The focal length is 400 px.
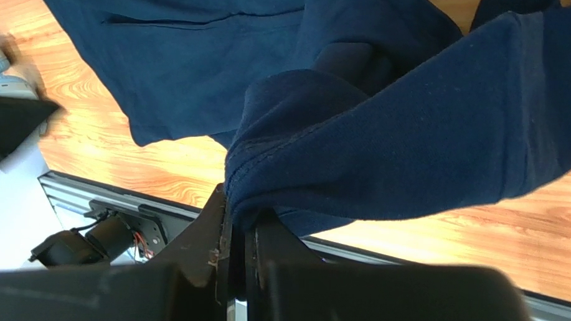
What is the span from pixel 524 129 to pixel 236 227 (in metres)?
0.144

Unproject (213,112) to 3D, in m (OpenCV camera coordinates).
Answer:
(-0.073, -0.048, 0.400)

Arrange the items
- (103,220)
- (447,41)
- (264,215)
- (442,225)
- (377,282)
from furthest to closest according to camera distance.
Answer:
(103,220), (442,225), (447,41), (264,215), (377,282)

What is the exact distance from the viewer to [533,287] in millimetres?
325

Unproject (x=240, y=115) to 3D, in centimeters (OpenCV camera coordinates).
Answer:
(-4.4, -4.3, 38.1)

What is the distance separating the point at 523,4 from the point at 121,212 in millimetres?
596

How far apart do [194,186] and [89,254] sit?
7.95 inches

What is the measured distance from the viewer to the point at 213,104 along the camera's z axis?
0.395m

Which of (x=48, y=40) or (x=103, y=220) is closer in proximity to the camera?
(x=48, y=40)

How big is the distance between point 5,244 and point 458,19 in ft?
2.970

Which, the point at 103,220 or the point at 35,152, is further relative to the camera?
the point at 35,152

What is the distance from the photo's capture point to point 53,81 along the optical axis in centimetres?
57.7

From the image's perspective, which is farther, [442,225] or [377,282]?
[442,225]

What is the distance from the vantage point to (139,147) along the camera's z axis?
1.684ft

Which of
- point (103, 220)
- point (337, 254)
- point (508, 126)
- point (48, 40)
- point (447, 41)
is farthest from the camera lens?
point (103, 220)

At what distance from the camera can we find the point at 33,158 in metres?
0.804

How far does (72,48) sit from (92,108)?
3.51 inches

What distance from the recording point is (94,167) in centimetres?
64.0

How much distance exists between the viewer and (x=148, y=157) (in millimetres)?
534

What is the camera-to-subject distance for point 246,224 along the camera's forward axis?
0.102 meters

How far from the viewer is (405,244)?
37.0 cm

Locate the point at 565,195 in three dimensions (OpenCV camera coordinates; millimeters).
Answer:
(180, 22, 279)

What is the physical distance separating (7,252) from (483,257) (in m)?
0.872
